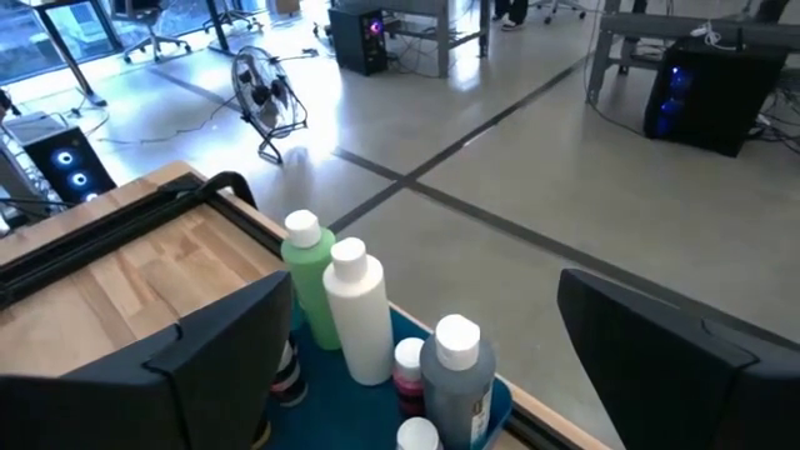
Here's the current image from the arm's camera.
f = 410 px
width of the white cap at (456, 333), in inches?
approx. 1.0 in
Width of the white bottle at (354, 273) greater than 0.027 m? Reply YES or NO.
YES
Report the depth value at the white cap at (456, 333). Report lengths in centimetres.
approx. 24.8 cm
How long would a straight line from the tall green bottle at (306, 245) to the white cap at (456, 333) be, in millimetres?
approx. 160 mm
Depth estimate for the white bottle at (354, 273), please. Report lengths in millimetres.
approx. 314 mm
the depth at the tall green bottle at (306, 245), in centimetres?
approx. 34.9 cm
